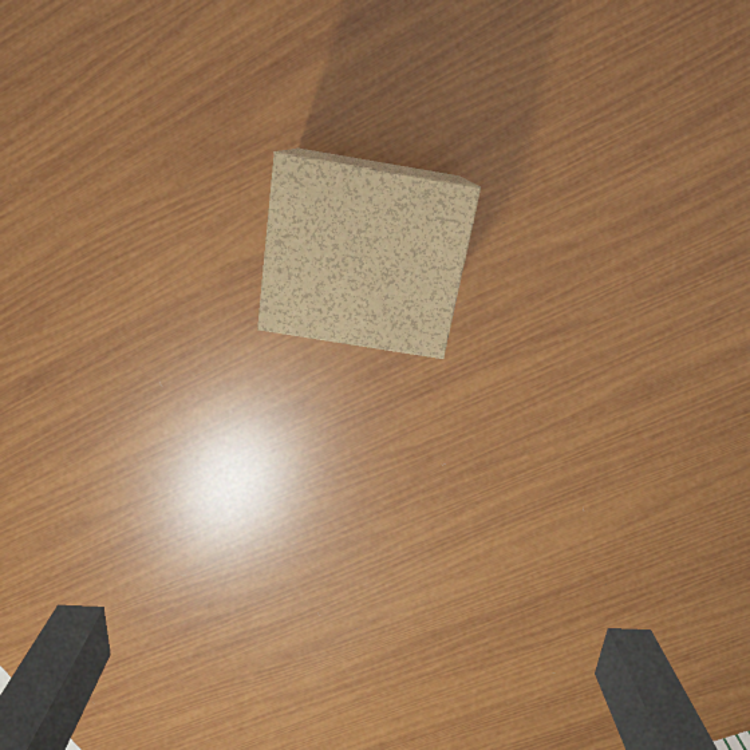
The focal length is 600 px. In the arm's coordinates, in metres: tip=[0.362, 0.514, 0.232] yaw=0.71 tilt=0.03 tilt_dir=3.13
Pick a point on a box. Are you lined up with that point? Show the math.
Box: at (364, 252)
Going straight down, the gripper lands at: (375, 279)
Offset right in the picture ≈ -0.007 m
Offset up in the picture ≈ 0.014 m
Picture right, in the arm's axes = (cos(yaw), sin(yaw)) = (cos(0.71), sin(0.71)) = (0.758, 0.652)
Picture up, in the arm's axes = (-sin(yaw), cos(yaw)) = (-0.652, 0.758)
Move = offset right × picture right + offset up × picture up = -0.007 × (0.758, 0.652) + 0.014 × (-0.652, 0.758) = (-0.014, 0.006) m
New position = tip + move = (0.362, 0.514) + (-0.014, 0.006) = (0.348, 0.520) m
Length of the move = √((-0.014)² + 0.006²) = 0.015 m
Lined up (within 0.02 m)? 0.015 < 0.02, so yes
